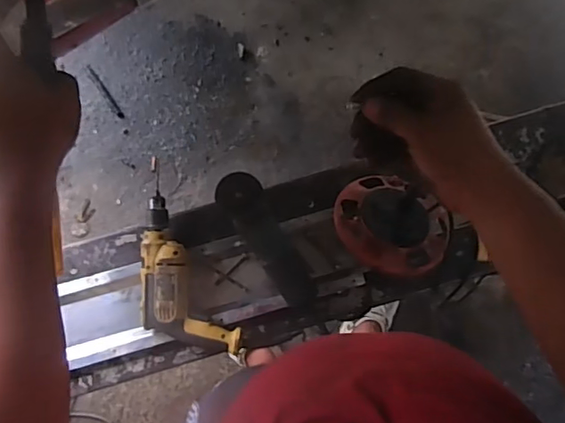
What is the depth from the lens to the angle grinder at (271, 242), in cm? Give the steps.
Edges: (225, 175), (315, 303)
Real size across the view ~ 28.4 cm
Size in the image = sqrt((315 - 225)**2 + (303 - 175)**2) = 156 px
Focal length ~ 540 px
Depth = focal length * real size / size in the image = 540 * 28.4 / 156 = 98.3 cm
